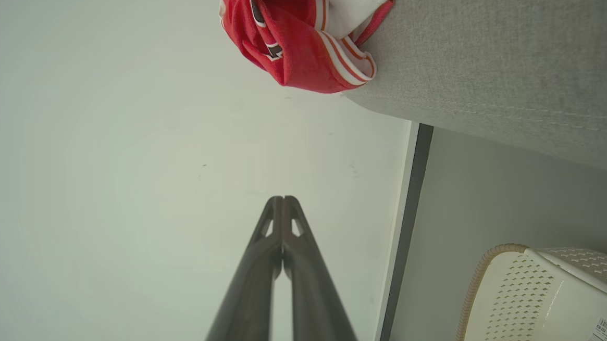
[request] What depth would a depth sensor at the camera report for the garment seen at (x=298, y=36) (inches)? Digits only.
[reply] 8.3
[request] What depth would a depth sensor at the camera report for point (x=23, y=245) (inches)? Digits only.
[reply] 23.8
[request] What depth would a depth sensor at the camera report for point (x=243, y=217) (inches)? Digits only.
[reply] 26.8
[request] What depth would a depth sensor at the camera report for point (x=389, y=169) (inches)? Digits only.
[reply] 27.6
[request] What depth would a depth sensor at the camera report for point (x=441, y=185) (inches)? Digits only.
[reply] 26.1
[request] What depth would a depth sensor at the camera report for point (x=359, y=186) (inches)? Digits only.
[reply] 27.7
